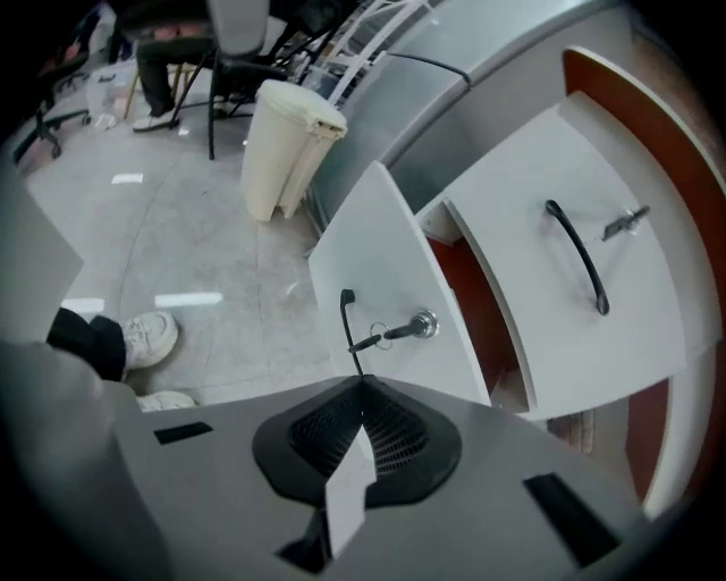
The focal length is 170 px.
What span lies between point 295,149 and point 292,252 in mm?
331

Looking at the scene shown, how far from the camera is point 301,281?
552mm

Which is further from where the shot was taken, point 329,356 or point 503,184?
point 329,356

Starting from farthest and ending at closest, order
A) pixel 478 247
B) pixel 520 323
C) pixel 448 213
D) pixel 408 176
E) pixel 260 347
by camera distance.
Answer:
pixel 408 176 → pixel 260 347 → pixel 448 213 → pixel 478 247 → pixel 520 323

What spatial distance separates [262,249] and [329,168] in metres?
0.424

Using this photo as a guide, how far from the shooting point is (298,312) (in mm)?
504

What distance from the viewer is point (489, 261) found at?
0.156 meters

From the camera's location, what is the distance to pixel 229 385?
322 mm

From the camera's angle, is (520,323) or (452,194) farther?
(452,194)

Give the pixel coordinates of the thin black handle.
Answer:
(348, 330)

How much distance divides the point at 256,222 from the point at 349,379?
0.653m

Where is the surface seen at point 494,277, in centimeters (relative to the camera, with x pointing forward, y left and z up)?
(16.7, -14.9, 1.5)

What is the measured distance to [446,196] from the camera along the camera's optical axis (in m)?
0.206

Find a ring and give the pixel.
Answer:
[390,335]

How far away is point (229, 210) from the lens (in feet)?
1.626

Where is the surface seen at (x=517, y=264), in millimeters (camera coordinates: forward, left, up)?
(133, -151, 25)

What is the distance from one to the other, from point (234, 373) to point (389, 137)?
2.358 ft

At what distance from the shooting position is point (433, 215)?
0.228m

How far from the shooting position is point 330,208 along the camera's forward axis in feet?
1.946
